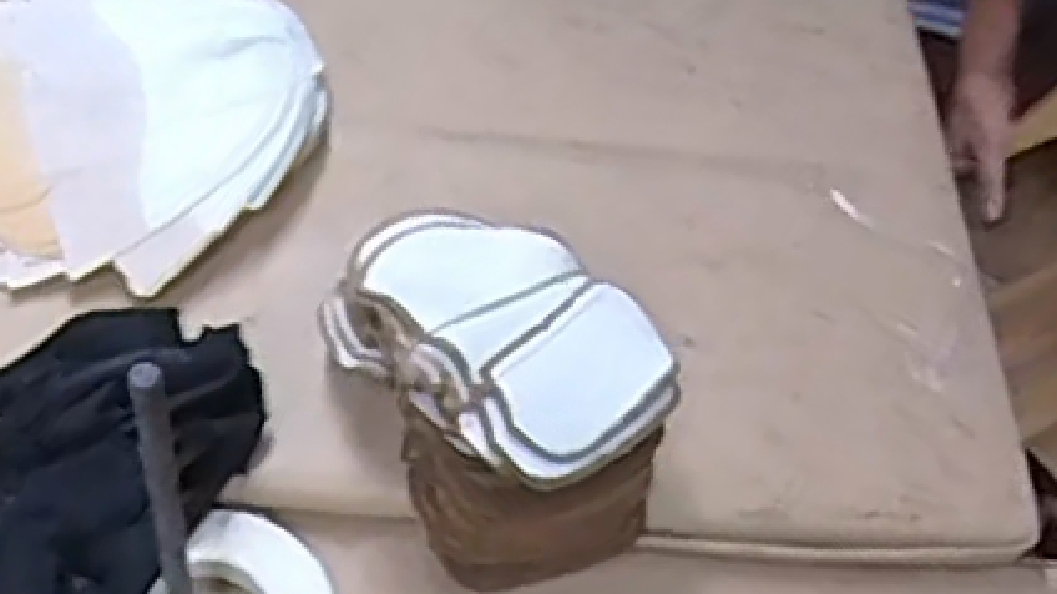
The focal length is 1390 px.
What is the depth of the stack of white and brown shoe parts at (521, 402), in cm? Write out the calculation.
Edge pixels: (419, 212), (604, 561)
True size: about 18.5 cm
Size in pixels = sqrt((604 - 419)^2 + (561 - 212)^2) = 395 px
Distance = focal length * true size / size in pixels = 1390 * 18.5 / 395 = 65.1 cm
